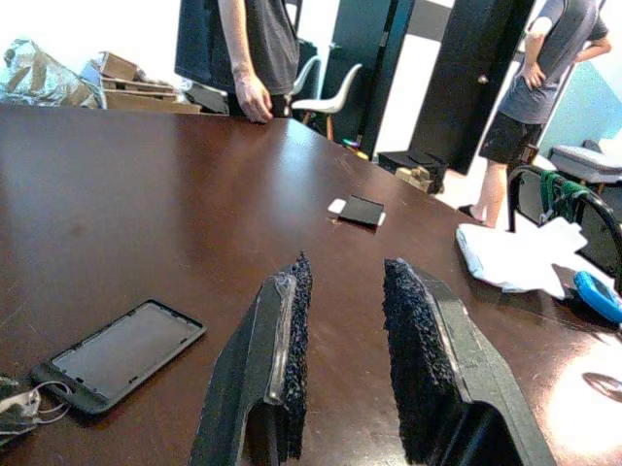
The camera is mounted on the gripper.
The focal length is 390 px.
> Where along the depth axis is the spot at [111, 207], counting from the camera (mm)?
About 459 millimeters.
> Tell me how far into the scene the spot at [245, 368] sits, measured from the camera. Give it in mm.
The depth is 70 millimeters.
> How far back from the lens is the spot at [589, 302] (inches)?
Approximately 17.8 inches.
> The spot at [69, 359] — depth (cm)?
It's 27.3 centimeters away.
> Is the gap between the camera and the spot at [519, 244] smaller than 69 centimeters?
yes
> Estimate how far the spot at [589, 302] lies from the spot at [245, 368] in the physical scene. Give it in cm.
~51.1 centimeters
